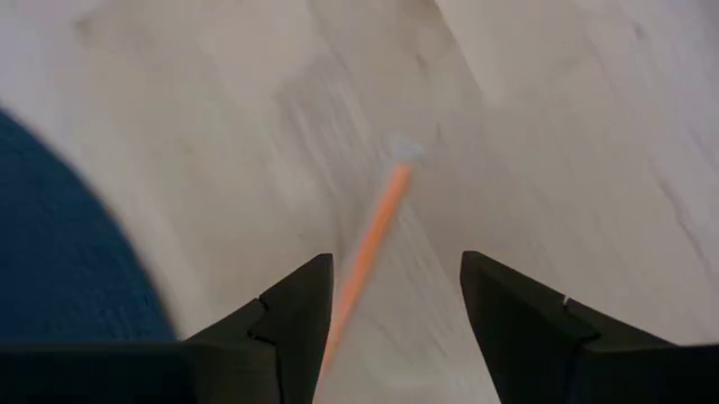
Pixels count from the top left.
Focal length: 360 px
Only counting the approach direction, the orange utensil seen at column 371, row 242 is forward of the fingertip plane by 0.04 m.
